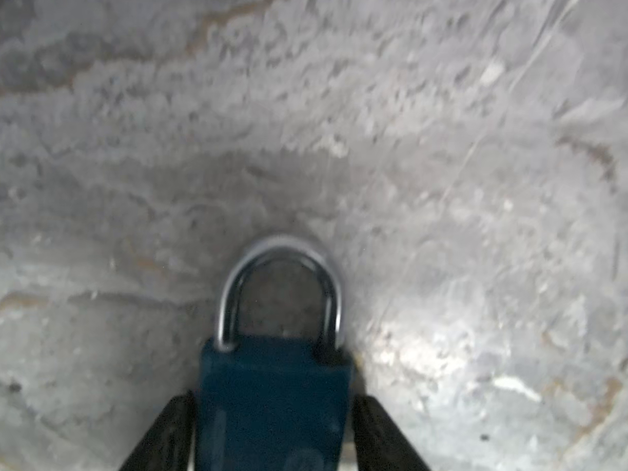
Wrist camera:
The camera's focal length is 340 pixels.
Do you know how far the fingertips are from the dark blue padlock at pixel (267, 432) (cm)? Number only.

1.1

